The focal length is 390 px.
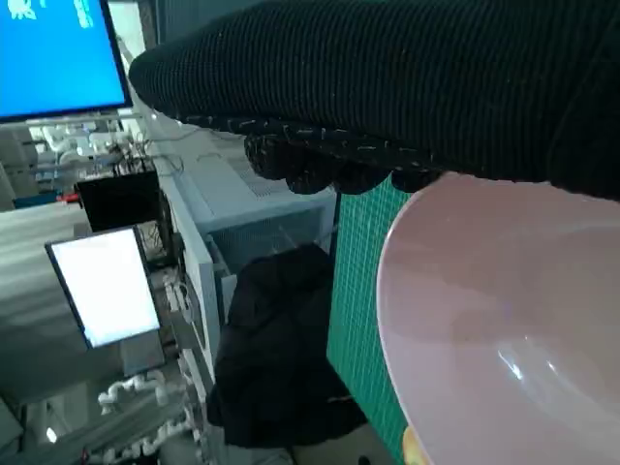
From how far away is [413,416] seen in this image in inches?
9.85

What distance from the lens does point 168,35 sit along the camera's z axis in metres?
0.721

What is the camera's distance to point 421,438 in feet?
0.803

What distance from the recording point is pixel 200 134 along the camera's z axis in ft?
8.538

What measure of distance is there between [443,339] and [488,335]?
0.110ft

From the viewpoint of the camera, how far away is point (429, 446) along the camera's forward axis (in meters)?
0.243

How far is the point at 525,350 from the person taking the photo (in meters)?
0.271

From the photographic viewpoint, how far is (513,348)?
0.897ft

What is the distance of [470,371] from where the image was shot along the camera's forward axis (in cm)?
27.3

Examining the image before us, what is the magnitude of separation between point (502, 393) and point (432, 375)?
0.051 meters

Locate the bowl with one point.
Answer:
[504, 310]

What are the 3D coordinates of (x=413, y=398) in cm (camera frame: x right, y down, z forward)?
(6.8, 11.0, 25.5)

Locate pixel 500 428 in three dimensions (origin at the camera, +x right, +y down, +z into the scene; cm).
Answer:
(12.8, 13.2, 25.9)
